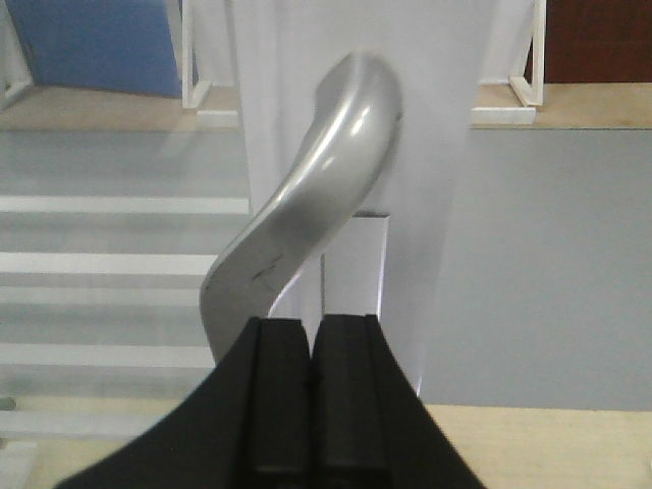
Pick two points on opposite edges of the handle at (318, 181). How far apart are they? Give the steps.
Actual size: about 12.4 cm
Edge pixels: (214, 357), (387, 66)
Apparent size = sqrt((387 - 214)^2 + (357 - 66)^2) = 339 px
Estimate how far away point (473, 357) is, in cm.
140.1
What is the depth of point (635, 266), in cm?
167.2
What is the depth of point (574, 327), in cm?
147.4
